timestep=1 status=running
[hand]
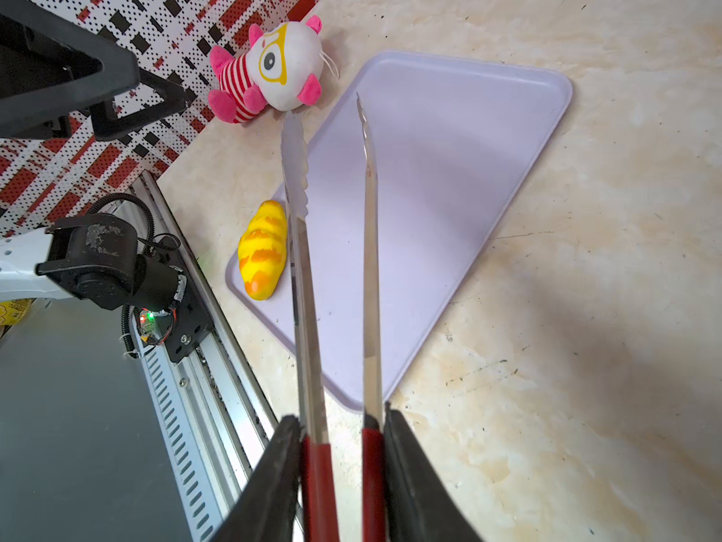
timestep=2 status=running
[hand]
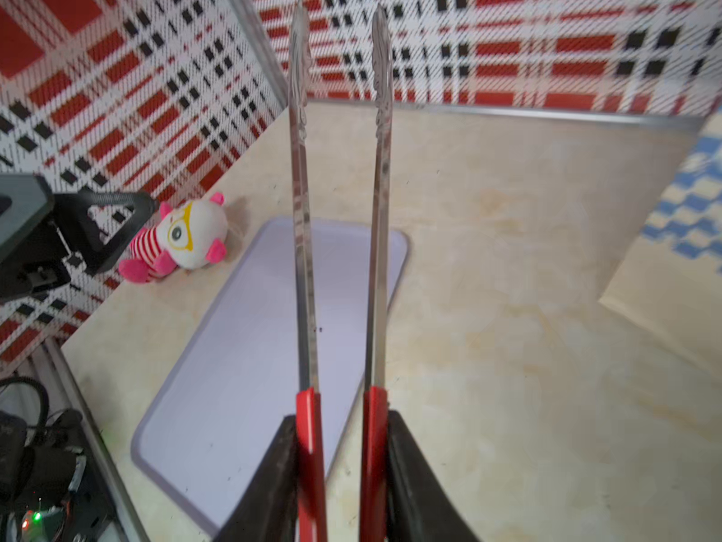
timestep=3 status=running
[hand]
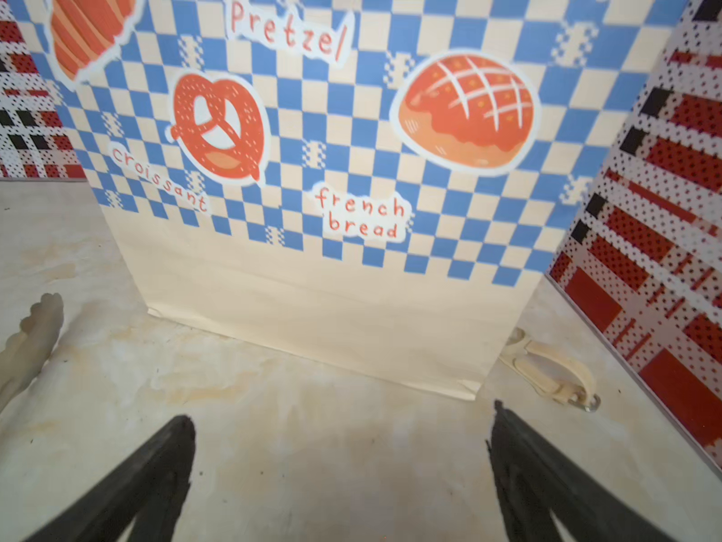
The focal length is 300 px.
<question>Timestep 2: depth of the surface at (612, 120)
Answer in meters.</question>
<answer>0.444 m</answer>
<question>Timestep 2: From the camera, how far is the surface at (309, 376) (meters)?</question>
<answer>0.088 m</answer>
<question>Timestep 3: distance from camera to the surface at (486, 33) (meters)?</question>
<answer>0.112 m</answer>
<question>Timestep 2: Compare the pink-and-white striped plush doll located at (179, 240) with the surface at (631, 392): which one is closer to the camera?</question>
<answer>the surface at (631, 392)</answer>
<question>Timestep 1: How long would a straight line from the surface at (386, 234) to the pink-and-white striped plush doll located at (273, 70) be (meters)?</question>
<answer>0.278 m</answer>
